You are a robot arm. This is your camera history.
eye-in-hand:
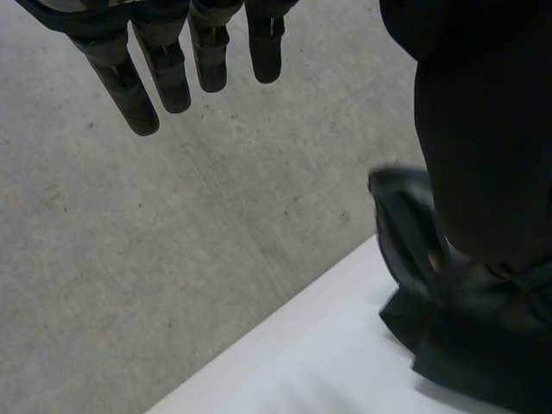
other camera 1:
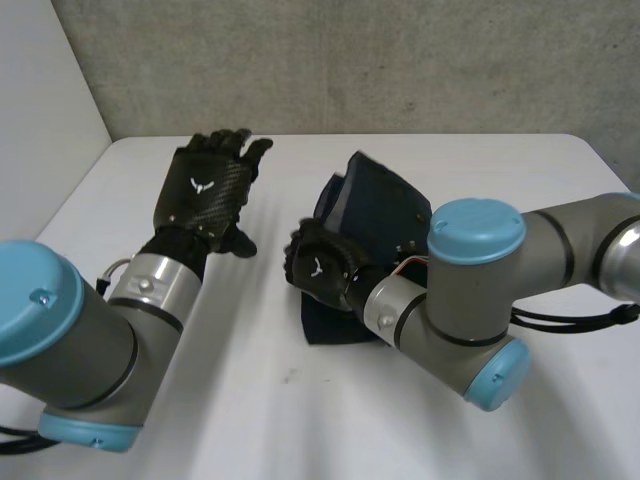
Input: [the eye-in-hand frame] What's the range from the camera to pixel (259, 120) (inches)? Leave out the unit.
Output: 28.2
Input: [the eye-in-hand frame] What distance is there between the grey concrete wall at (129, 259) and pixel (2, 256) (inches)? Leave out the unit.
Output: 7.7
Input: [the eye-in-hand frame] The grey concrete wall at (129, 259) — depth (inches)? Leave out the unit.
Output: 24.0
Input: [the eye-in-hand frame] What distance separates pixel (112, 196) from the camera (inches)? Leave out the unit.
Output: 24.1
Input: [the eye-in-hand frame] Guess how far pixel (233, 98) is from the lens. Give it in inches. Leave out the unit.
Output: 27.8
